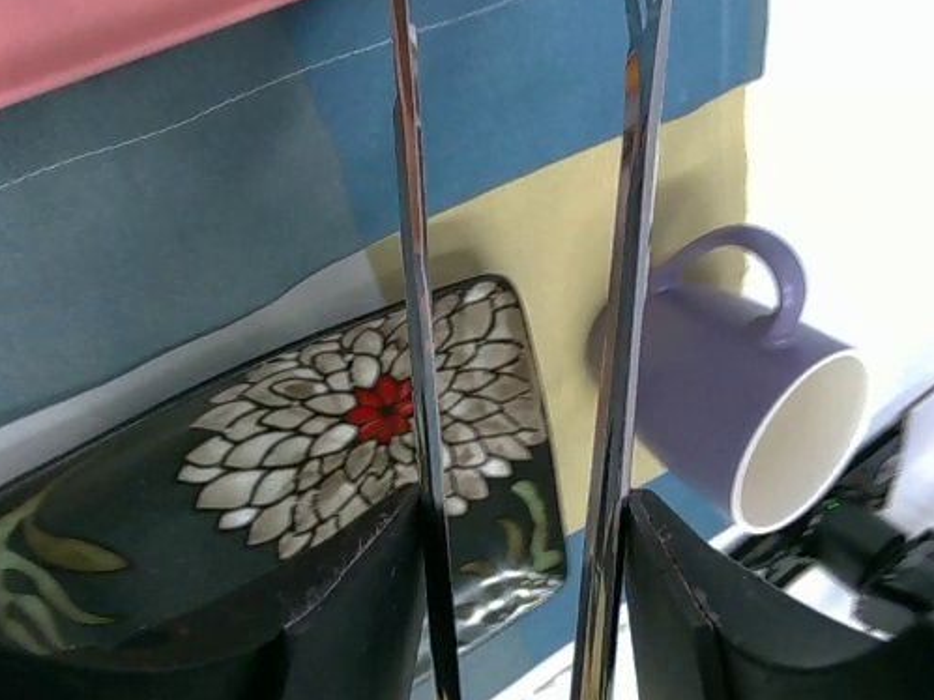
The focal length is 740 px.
If you ran np.flipud on the photo, which side would the dark floral plate at pixel [257, 463] appear on, left or right? left
Tapping the dark floral plate at pixel [257, 463] on its right edge sends it which way, away from the centre or toward the centre of the image? away from the centre
